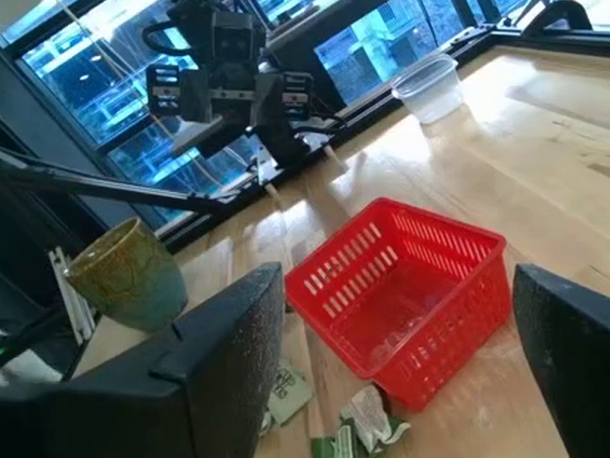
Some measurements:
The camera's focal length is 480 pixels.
What's the along-axis gap between the gripper tips and the basket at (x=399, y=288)?
Approximately 23.3 cm.
vertical distance from gripper axis to the basket (tool frame)?
14.3 cm down.
